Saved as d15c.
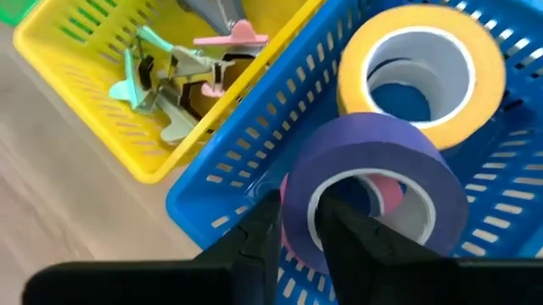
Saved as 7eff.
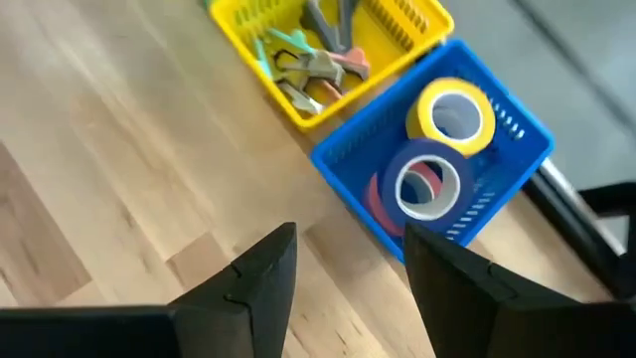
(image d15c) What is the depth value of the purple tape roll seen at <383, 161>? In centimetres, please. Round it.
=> About 8 cm.
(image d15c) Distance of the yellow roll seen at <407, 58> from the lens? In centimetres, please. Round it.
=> About 12 cm.
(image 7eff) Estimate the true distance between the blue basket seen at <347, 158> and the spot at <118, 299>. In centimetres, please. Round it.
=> About 20 cm.
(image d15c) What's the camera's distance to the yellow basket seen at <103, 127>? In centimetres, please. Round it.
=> About 12 cm.
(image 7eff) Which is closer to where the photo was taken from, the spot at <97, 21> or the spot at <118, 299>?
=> The spot at <118, 299>.
